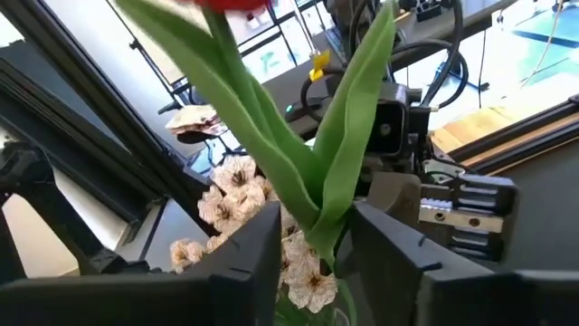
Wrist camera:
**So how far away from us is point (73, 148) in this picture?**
approx. 2.56m

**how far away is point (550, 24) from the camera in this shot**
approx. 2.34m

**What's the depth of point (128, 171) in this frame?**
approx. 2.79m

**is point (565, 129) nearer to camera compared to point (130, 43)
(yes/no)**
yes

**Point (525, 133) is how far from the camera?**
approx. 0.55m

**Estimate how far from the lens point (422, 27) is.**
approx. 0.81m

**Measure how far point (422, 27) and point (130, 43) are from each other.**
approx. 2.76m

